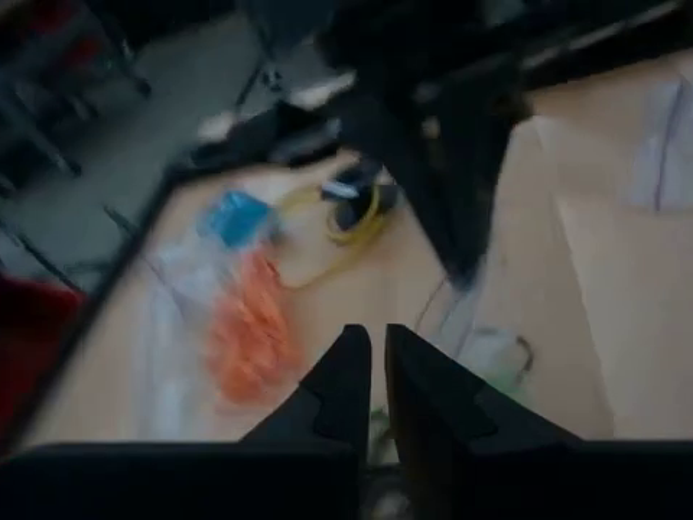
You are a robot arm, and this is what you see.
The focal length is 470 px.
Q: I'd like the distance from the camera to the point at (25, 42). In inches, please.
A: 128.2
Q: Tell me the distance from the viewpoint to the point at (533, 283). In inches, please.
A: 13.0
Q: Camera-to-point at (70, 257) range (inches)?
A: 89.6
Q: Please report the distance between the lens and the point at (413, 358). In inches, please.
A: 3.4
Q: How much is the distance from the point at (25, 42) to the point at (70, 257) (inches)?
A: 80.0
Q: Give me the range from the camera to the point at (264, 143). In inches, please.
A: 7.9
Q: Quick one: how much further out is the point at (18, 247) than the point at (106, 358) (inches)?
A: 27.9
